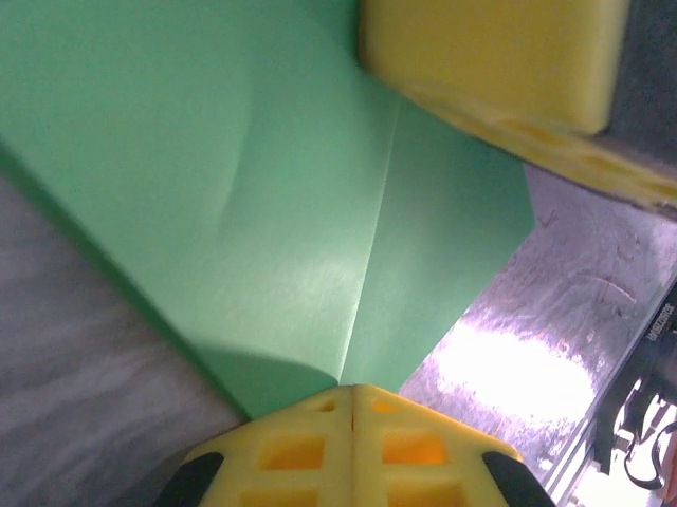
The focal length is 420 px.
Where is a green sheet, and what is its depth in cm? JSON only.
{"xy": [302, 226], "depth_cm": 7.1}
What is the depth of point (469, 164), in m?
0.103
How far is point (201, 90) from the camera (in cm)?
5.4
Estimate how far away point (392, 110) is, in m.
0.079
